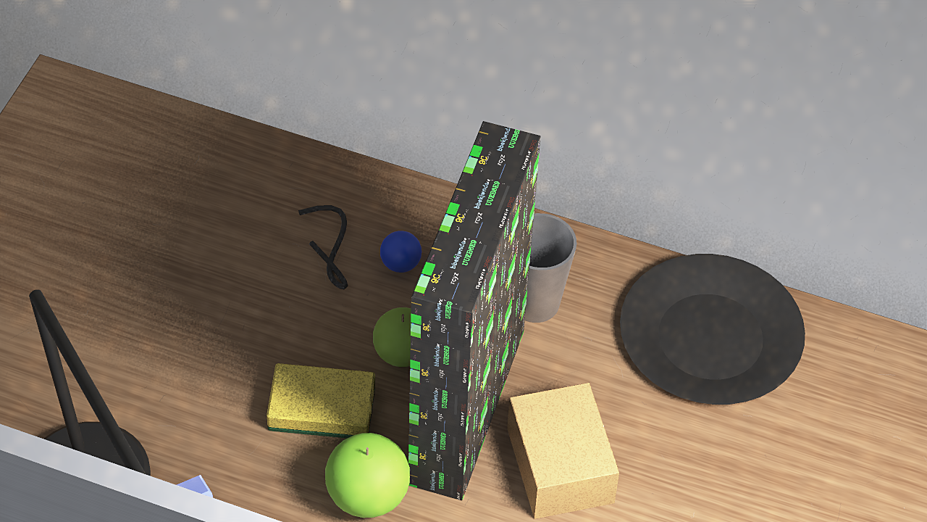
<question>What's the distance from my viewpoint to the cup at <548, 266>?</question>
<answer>About 7.5 feet from the camera.</answer>
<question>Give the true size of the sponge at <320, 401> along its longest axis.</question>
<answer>0.3 feet.</answer>
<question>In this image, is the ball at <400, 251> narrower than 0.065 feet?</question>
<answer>no</answer>
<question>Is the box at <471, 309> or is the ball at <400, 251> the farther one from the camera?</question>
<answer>the ball</answer>
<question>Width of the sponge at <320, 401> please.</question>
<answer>Around 0.2 feet across.</answer>
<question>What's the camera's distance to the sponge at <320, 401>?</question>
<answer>7.2 feet.</answer>
